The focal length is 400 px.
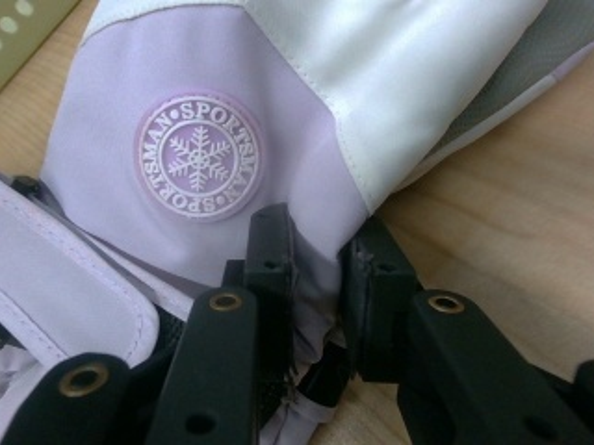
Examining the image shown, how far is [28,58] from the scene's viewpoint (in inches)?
10.11

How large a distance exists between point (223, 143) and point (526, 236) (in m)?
0.10

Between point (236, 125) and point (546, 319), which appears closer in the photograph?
point (236, 125)

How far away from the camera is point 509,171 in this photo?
0.450 feet

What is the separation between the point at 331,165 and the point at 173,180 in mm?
34

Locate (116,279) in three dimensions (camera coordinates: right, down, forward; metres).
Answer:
(-0.039, 0.012, 0.085)

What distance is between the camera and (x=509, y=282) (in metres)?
0.12

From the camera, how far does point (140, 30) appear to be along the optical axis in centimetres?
8.2

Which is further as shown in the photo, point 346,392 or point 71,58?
point 71,58

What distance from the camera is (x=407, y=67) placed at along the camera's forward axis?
0.266 feet

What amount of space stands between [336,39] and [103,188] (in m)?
0.06

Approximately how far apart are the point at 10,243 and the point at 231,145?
0.06 metres

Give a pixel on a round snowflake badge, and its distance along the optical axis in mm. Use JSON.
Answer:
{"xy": [197, 156], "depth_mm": 84}

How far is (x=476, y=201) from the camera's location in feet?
0.45

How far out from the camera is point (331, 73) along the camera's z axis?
0.277ft

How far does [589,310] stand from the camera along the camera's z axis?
116 millimetres

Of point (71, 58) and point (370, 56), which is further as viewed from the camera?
point (71, 58)

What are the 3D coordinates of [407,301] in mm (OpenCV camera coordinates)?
(21, 15, 77)
